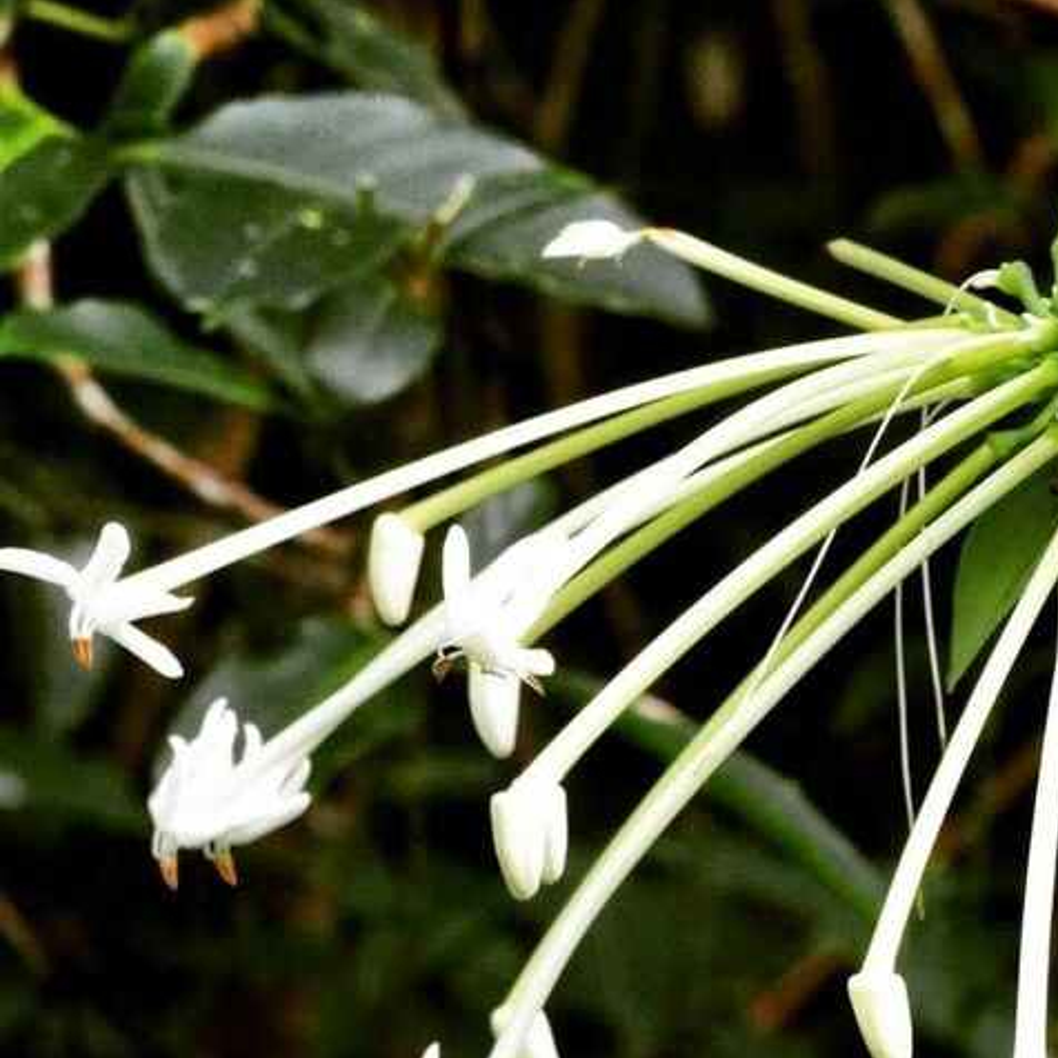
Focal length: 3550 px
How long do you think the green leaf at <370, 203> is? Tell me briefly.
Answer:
My estimate is 4.6 inches.
